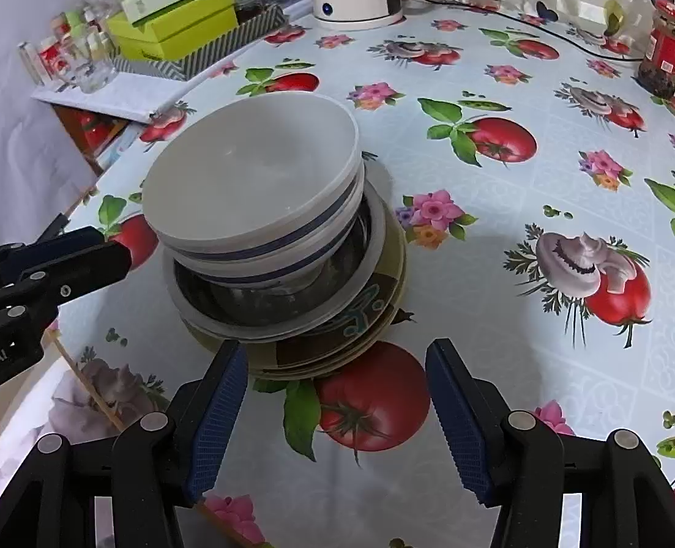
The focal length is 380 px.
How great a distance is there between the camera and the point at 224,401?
0.097m

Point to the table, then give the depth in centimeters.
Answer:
[549,201], 26.2 centimeters

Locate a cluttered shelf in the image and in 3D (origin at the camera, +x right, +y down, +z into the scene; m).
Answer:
(163, 30), at (-0.256, -0.353, 0.424)

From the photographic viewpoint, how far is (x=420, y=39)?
0.438 meters

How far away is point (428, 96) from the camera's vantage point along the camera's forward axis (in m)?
0.353

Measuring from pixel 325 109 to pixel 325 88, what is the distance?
241mm

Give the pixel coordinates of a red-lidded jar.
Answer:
[668,48]

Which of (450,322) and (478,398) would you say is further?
(450,322)

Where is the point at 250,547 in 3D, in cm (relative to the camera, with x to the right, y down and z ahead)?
(-4.7, 15.3, 16.5)

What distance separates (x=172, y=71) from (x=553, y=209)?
526 mm

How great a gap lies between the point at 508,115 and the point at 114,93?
23.79 inches

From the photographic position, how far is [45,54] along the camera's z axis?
611 mm

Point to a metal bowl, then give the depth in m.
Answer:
(273, 305), 0.182 m

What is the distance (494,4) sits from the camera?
48.8 cm

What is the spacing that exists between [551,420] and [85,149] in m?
1.223

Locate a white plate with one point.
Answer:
(377, 232)

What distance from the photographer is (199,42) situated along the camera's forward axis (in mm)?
480

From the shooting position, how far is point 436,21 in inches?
18.81

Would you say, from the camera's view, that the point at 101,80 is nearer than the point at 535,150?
No

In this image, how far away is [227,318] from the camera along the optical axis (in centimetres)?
18.9

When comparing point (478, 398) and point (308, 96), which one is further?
point (308, 96)

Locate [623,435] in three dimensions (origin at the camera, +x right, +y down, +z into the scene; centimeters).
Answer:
(7.0, 4.1, 6.6)
